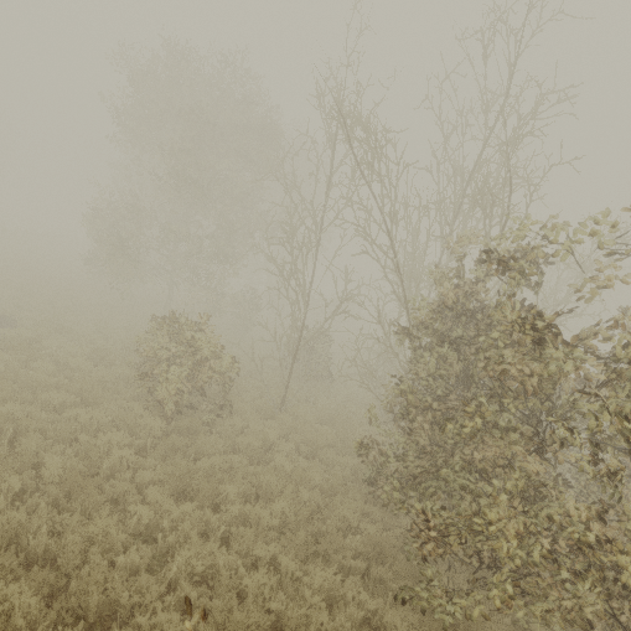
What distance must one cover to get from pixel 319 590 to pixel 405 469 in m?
2.48

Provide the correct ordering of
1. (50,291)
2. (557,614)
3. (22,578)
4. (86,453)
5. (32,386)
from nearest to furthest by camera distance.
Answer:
(22,578)
(557,614)
(86,453)
(32,386)
(50,291)

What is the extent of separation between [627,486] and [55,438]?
11.6 m

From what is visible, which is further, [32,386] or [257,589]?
[32,386]

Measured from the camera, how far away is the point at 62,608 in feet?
15.3

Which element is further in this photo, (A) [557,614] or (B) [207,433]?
(B) [207,433]

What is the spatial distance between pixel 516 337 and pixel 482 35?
7906mm

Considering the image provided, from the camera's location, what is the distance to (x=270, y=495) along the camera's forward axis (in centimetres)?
807

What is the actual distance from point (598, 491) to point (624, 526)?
15.0 feet

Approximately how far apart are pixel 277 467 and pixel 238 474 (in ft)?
4.77

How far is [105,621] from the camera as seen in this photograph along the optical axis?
4.67m

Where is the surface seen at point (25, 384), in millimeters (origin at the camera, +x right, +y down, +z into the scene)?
(-7518, 1812, 9754)

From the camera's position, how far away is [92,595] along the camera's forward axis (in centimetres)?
452

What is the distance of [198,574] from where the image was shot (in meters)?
5.69

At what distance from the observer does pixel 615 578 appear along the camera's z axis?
5162mm

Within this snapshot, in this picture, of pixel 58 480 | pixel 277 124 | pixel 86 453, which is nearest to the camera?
pixel 58 480

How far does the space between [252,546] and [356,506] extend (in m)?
2.56

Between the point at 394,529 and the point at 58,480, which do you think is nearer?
the point at 58,480

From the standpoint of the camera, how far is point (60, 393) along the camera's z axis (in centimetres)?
921

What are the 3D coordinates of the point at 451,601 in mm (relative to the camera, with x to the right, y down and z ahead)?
(1861, 3947, 5388)

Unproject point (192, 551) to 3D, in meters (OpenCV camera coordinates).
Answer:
(-1.93, 3.70, 5.94)

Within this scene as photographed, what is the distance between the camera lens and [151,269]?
76.5ft

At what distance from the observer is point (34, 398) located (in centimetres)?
899
